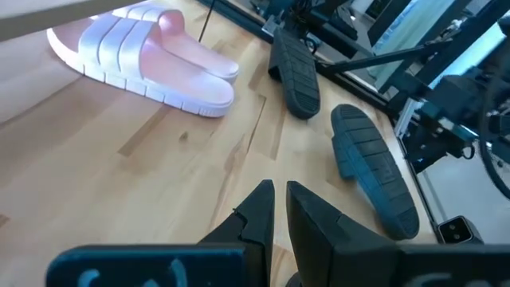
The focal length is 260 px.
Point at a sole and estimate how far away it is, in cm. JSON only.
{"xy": [137, 86], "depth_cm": 33.2}
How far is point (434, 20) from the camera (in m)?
2.892
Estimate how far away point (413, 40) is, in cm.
308.8
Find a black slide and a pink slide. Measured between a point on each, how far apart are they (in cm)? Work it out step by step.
Black slide: at (365, 162), depth ≈ 37.9 cm
Pink slide: at (108, 46), depth ≈ 31.1 cm
Difference in the image plane ≈ 36.9 cm
Depth difference = 37.9 − 31.1 = 6.8 cm
Straight-line distance = √(difference in the image plane² + depth difference²) = √(36.9² + 6.8²) = 37.5 cm
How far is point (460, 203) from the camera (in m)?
2.507
